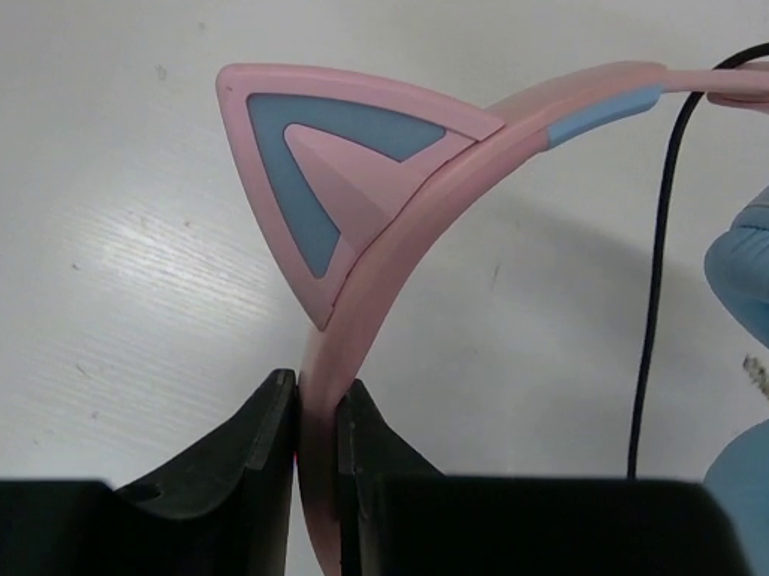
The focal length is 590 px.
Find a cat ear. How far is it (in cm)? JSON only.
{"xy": [334, 147], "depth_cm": 11.7}
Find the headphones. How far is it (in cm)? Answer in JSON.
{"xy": [358, 165], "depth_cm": 11.7}
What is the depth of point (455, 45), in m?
0.328
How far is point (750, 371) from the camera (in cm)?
34.6
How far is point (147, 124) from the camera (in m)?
0.316
